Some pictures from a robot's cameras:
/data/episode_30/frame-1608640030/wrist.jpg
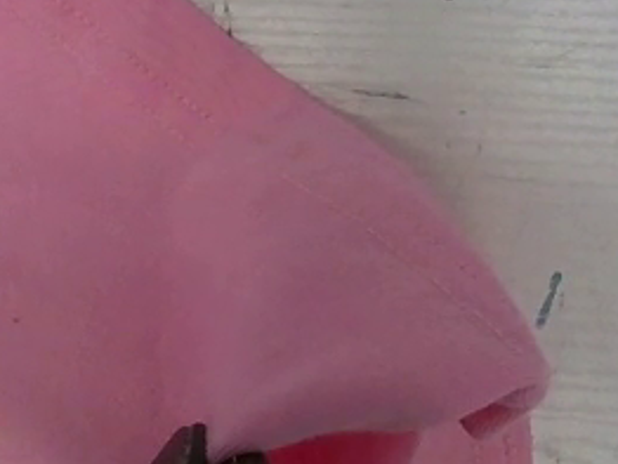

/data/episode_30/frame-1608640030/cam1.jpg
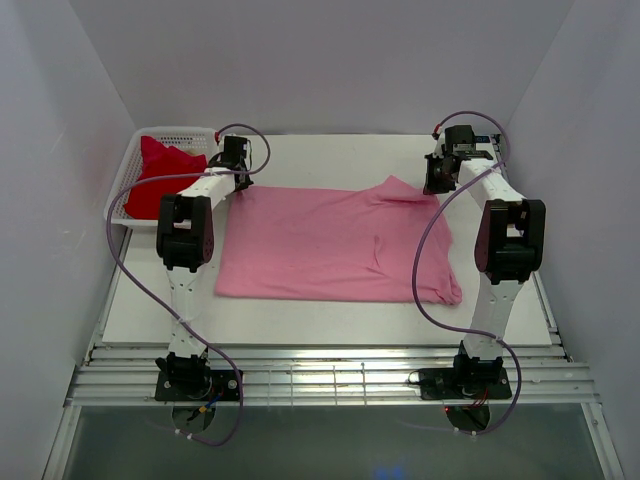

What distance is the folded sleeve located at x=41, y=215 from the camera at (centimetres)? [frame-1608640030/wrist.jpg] Approximately 19.8 centimetres.
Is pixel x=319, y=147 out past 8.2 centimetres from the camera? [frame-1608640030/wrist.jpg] Yes.
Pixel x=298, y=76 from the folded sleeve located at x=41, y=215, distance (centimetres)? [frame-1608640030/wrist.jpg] Approximately 6.2 centimetres.
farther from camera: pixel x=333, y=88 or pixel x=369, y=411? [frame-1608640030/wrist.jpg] Pixel x=333, y=88.
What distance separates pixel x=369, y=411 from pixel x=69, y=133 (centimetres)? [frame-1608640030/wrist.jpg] Approximately 8.6 centimetres.
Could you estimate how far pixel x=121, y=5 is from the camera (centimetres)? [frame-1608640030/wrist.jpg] Approximately 19.0 centimetres.
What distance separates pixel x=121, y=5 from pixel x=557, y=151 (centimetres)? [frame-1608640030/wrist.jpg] Approximately 9.2 centimetres.
